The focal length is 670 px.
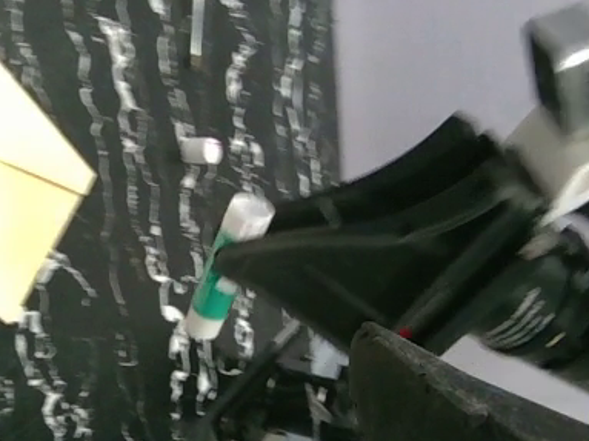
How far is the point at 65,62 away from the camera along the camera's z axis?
387mm

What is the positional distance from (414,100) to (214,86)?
336mm

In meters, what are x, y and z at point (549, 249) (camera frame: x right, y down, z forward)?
(0.100, 0.012, 0.290)

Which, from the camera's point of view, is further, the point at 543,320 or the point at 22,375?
the point at 22,375

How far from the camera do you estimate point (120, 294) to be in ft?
1.479

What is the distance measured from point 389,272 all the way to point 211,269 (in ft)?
0.253

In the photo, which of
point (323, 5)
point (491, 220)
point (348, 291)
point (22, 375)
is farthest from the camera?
point (323, 5)

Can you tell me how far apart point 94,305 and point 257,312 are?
24.4cm

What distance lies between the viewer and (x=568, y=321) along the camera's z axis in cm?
30.4

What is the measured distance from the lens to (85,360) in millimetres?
419

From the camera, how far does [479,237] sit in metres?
0.274

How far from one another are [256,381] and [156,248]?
0.214m

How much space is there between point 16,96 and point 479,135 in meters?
0.238

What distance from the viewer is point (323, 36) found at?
0.758 meters

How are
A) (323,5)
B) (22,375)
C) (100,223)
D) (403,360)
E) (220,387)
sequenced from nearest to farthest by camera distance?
(403,360) → (22,375) → (100,223) → (220,387) → (323,5)

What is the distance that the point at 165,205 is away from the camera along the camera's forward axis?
494mm

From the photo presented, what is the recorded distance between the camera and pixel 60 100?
38.6 cm

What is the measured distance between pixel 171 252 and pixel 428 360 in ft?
1.333

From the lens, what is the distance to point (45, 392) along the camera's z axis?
385 millimetres

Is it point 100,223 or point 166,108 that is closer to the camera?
point 100,223

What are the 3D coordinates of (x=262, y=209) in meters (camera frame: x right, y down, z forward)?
(-0.016, -0.005, 0.305)

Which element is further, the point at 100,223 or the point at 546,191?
the point at 100,223

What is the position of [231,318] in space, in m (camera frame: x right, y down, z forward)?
(-0.058, 0.090, 0.603)
